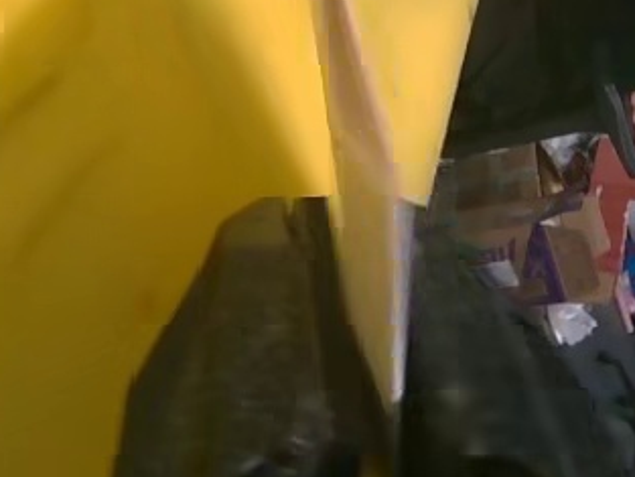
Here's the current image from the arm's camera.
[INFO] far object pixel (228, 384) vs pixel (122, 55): Pixel (122, 55).
